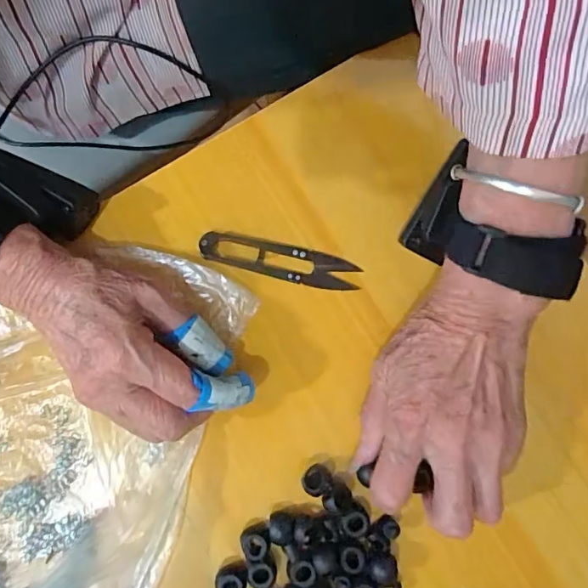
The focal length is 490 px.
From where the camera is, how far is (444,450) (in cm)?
26.7

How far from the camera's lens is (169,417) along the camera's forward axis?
0.856ft

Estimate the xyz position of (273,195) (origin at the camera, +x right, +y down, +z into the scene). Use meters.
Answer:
(-0.015, -0.066, 0.323)

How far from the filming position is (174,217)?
12.48 inches

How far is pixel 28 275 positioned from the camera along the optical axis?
25.7 centimetres

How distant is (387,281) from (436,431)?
0.098 metres

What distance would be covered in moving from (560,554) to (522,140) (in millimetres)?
245

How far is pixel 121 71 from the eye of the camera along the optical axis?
0.338 meters

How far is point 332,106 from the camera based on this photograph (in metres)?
0.335

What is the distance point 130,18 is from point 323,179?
6.87 inches

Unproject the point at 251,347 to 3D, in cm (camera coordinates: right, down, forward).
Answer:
(-2.8, 3.4, 31.3)

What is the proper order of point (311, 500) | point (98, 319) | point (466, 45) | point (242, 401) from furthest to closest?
point (311, 500) → point (242, 401) → point (98, 319) → point (466, 45)

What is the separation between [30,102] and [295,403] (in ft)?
0.973

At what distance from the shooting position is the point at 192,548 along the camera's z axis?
295 mm

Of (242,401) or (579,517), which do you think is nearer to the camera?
(242,401)

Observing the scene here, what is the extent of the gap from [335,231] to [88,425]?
7.80 inches

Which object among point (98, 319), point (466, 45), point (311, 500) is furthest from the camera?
point (311, 500)

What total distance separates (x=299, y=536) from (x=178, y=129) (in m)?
0.342

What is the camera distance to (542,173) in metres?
0.227

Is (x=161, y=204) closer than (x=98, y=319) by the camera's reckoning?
No

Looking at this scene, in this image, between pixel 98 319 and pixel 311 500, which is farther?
pixel 311 500

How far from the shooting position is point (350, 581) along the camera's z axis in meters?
0.291

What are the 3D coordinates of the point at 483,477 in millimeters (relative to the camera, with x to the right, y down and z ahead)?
(95, 94, 272)
